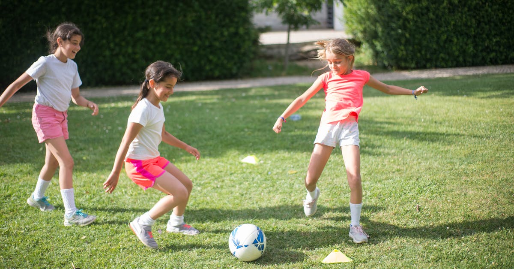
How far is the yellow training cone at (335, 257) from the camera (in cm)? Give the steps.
Edge pixels: (321, 262), (352, 260)
Real size ≈ 24.3 cm
Size in pixels = sqrt((352 - 321)^2 + (262 - 260)^2) = 31 px
Focal length ≈ 420 px
Depth = focal length * real size / size in pixels = 420 * 24.3 / 31 = 329.2 cm
